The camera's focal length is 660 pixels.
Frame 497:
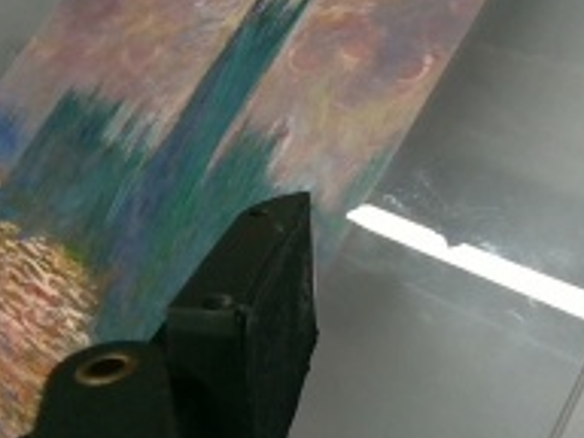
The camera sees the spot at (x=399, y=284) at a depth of 155 mm.
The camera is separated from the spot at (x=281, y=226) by 89 mm.
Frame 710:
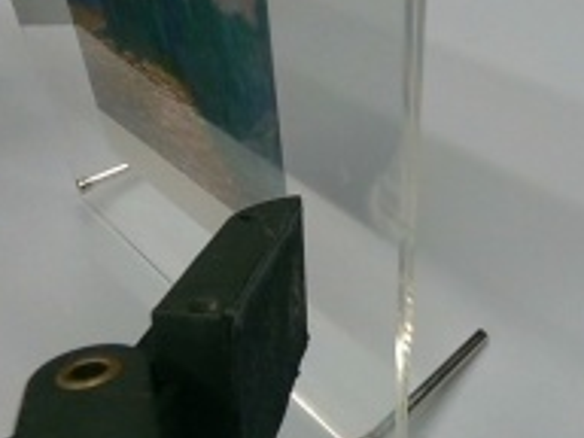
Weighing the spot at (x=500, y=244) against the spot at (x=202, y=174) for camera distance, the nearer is the spot at (x=202, y=174).
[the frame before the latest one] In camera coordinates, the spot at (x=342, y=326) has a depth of 161 mm.
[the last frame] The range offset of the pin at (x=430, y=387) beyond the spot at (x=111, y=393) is 188 mm.
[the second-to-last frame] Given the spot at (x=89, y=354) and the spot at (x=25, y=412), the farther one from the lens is the spot at (x=25, y=412).
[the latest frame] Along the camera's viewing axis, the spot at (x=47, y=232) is 382 mm out.
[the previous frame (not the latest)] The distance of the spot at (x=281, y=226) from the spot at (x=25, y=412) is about 59 mm.
